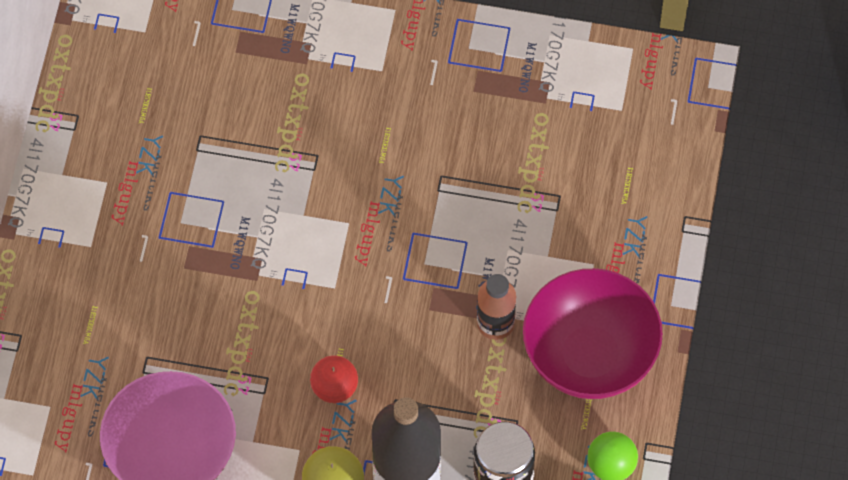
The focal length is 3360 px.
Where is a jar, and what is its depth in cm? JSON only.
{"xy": [504, 453], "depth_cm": 437.7}
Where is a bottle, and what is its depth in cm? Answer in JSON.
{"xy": [496, 307], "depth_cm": 446.5}
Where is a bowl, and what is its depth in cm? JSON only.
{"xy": [168, 429], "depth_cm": 449.1}
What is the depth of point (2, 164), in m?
4.575
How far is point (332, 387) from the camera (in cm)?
446.4
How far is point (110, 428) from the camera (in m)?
4.447
